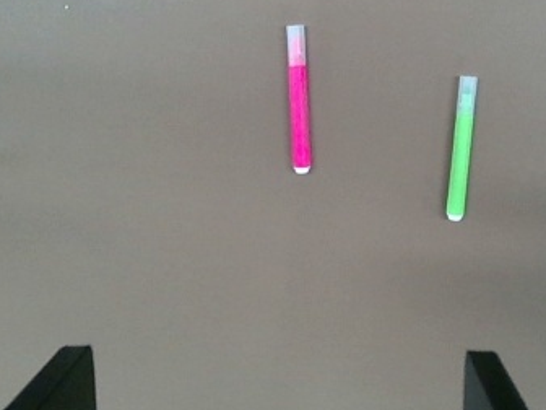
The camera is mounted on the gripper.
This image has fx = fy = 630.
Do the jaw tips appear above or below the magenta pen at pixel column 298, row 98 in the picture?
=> The jaw tips appear below the magenta pen at pixel column 298, row 98 in the picture.
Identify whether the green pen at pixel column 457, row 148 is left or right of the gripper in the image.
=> Right, judging by the image.
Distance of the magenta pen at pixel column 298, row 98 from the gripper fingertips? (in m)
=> Distance is 0.404 metres.
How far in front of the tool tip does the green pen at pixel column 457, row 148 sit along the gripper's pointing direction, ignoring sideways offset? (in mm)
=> 400 millimetres along the approach axis.
